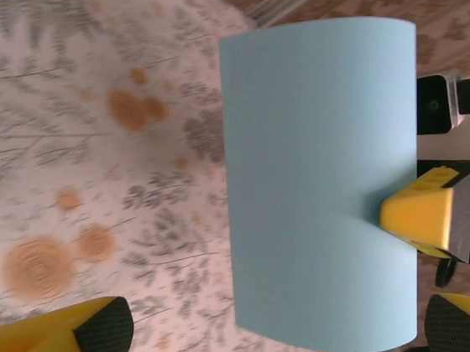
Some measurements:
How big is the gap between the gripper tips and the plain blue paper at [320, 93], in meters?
Looks like 0.119 meters.
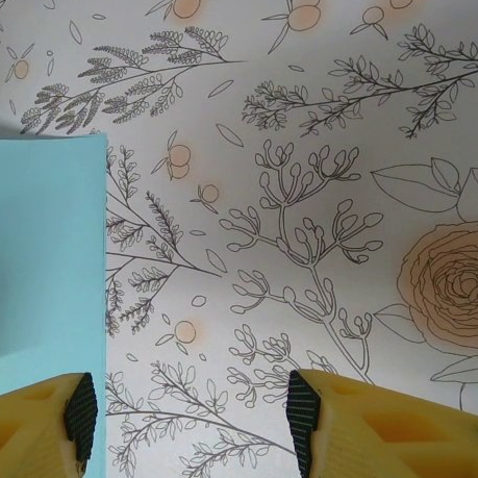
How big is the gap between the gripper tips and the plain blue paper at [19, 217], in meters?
Looks like 0.135 meters.
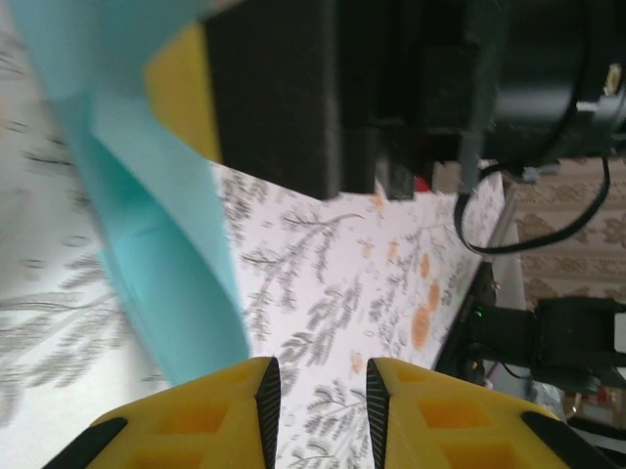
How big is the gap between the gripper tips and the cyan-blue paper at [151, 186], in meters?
Looks like 0.095 meters.
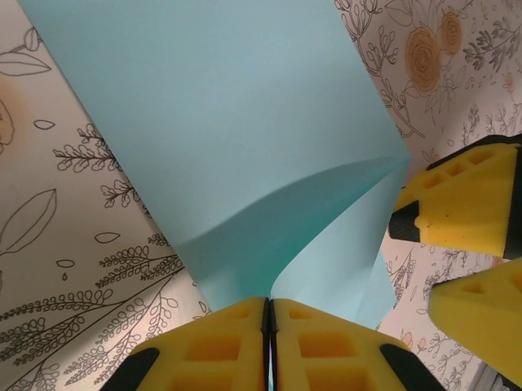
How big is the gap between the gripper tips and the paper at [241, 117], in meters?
Looks like 0.072 meters.
